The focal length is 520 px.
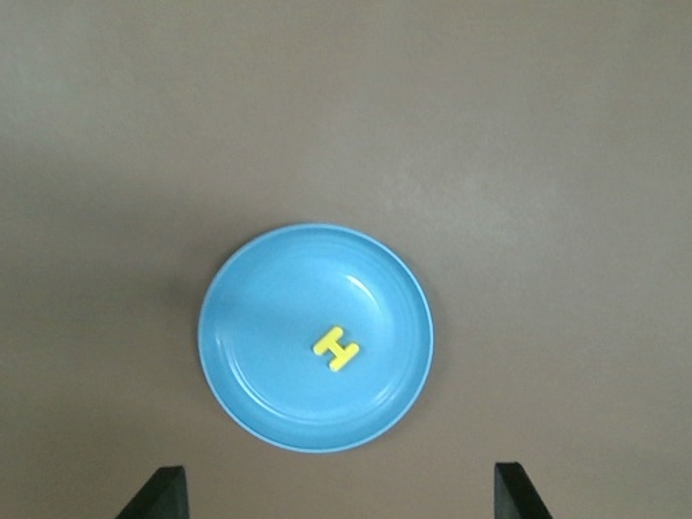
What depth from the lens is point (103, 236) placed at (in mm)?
459

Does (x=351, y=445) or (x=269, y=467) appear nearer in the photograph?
(x=351, y=445)

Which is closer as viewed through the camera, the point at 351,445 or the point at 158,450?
the point at 351,445

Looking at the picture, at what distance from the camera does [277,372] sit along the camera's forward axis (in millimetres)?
456

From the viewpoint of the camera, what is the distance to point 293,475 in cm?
47.2

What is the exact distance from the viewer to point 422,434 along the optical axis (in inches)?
18.38

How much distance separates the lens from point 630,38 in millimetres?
438

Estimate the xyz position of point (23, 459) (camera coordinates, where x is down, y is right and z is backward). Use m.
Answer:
(0.180, -0.290, -0.476)

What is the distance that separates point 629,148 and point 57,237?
501 mm

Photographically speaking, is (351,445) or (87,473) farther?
(87,473)

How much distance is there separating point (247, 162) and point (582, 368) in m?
0.350

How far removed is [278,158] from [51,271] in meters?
0.219

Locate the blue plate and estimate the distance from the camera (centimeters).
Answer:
(261, 347), 45.5 centimeters

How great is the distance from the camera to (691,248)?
0.450 meters

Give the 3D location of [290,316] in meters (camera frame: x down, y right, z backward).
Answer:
(0.049, -0.047, -0.453)

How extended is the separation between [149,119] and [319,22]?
16.4 centimetres

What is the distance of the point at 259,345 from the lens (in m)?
0.455

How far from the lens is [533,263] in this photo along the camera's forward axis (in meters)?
0.454
